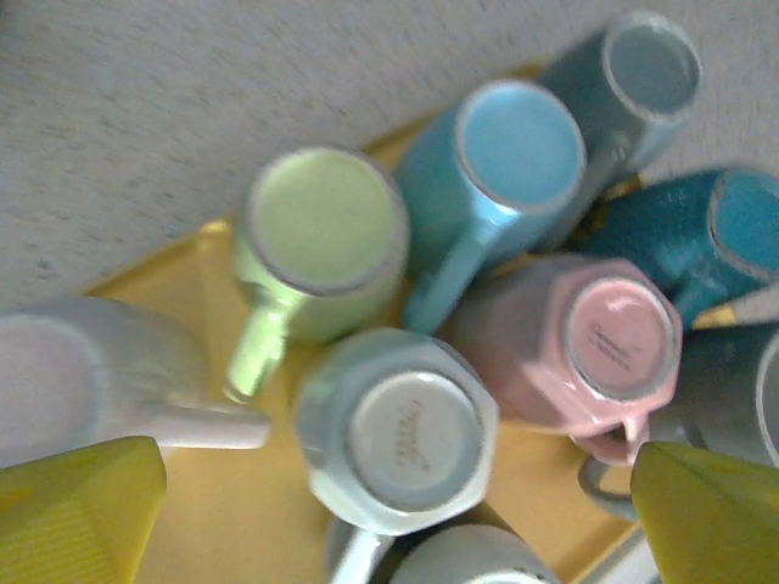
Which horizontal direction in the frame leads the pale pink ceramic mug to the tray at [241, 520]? Left
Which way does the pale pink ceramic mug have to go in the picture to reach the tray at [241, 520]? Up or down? Down
